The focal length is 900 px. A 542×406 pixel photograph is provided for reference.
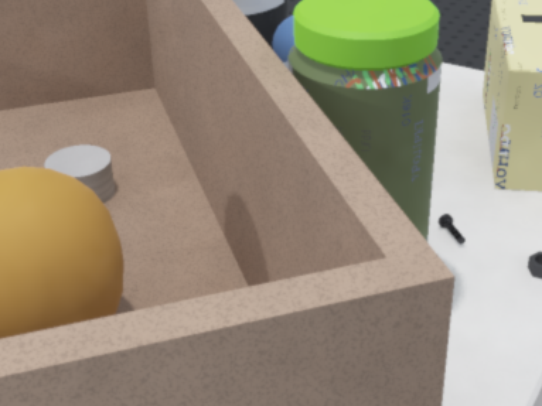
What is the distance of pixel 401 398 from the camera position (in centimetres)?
24.5

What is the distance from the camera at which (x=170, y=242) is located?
44.9 centimetres

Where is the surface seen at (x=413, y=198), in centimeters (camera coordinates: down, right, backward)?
(-0.2, 5.7, -36.0)

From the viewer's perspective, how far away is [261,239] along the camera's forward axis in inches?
14.73

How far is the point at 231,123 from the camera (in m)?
0.390

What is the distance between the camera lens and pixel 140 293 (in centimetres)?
41.5

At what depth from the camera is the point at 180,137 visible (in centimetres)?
53.3

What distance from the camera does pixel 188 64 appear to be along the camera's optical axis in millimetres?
463

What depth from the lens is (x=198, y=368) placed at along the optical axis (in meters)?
0.218

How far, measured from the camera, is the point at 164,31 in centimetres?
51.9
